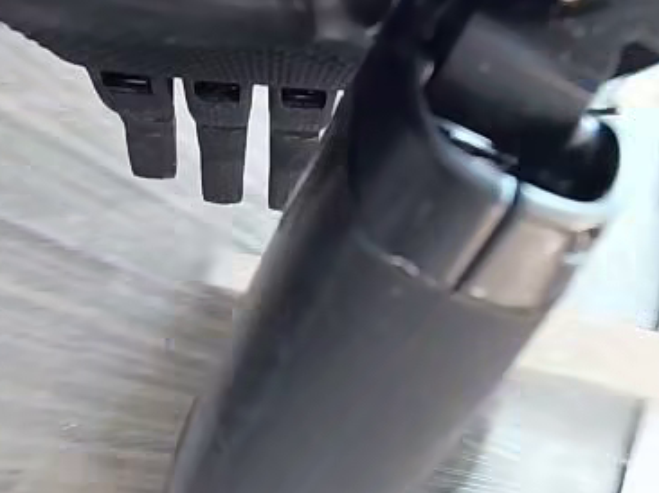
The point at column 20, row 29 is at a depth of 6 centimeters.
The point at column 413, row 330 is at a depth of 6 centimeters.
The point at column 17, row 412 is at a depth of 63 centimeters.
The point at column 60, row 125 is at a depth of 65 centimeters.
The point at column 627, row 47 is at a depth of 5 centimeters.
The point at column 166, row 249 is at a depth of 76 centimeters.
